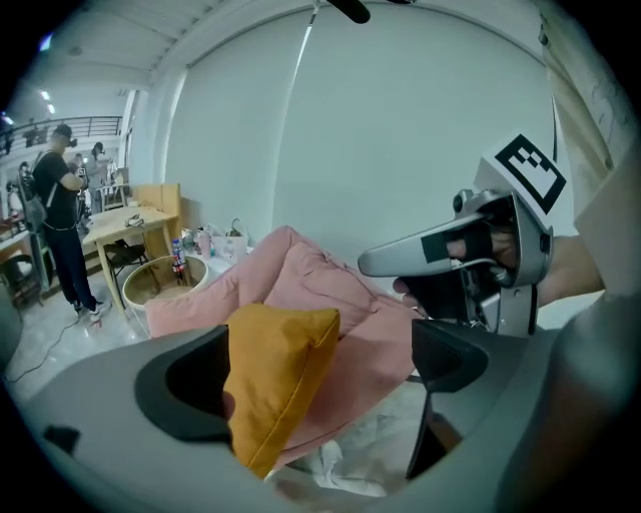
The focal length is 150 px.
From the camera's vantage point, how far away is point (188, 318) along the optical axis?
0.434 metres

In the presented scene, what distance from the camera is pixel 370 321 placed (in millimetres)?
291

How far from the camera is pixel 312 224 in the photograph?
0.866m

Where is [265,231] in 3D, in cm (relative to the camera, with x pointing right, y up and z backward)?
(-39.6, 16.4, -103.1)

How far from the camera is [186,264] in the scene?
105.2 centimetres

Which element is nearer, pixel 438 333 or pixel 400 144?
pixel 438 333

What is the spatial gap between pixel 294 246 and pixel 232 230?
2.886 ft

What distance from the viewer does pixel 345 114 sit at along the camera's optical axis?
0.612m

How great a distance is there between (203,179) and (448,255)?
1610 millimetres

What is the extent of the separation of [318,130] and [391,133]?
0.373 metres

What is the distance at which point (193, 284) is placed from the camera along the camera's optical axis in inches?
42.66

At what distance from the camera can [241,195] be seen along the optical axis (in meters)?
0.990

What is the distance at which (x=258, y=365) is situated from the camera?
0.121 m

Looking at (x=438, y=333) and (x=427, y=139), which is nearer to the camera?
(x=438, y=333)

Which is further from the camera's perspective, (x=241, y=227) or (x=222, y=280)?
(x=241, y=227)

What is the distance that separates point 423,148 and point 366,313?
796 mm

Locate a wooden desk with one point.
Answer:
(139, 216)

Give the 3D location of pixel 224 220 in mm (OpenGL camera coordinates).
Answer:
(-821, 290, -1141)
